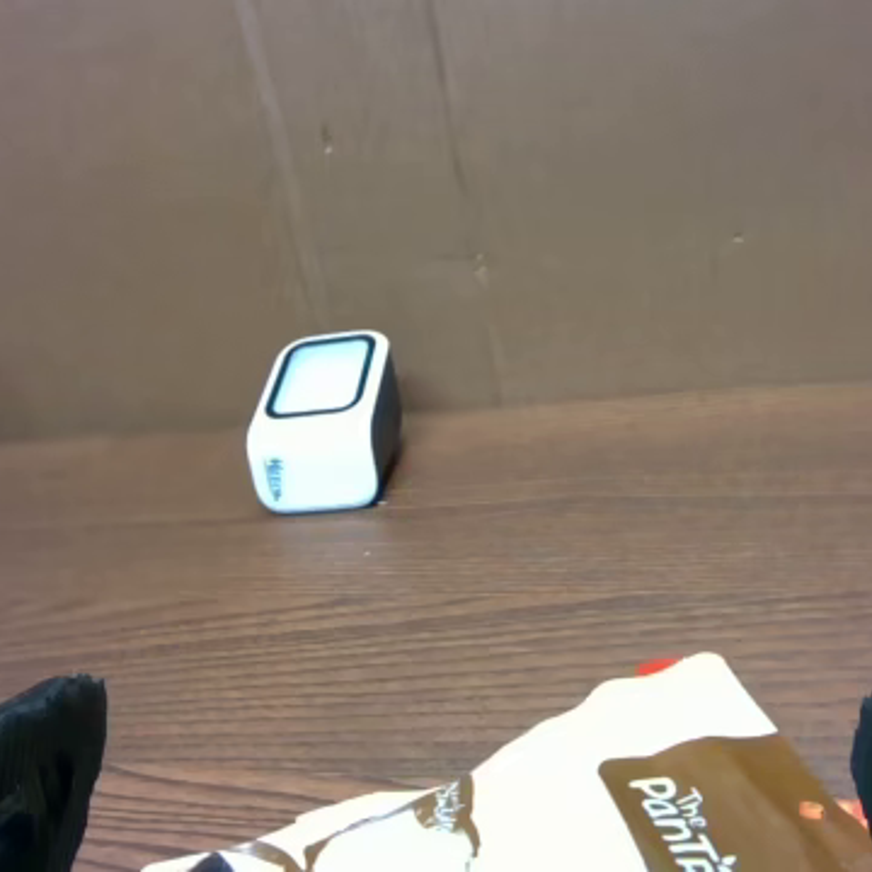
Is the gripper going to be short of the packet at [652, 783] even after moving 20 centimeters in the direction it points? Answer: no
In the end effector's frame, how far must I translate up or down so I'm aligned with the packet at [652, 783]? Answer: down 12.5 centimeters
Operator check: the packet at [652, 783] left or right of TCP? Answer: right
